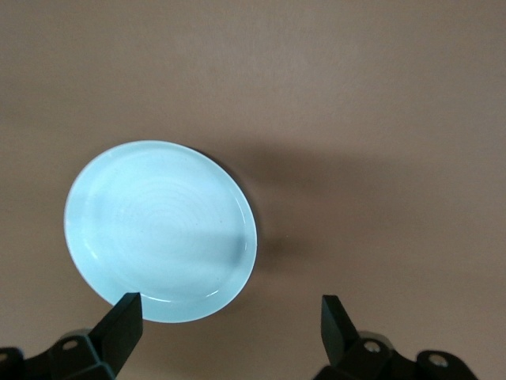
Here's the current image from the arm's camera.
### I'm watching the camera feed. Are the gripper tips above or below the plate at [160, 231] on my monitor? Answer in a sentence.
In the camera image, the gripper tips are below the plate at [160, 231].

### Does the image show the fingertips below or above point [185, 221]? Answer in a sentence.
In the image, the fingertips are below point [185, 221].

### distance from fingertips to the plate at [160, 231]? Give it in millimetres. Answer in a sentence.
Right now, the plate at [160, 231] is 165 mm from the gripper tips.

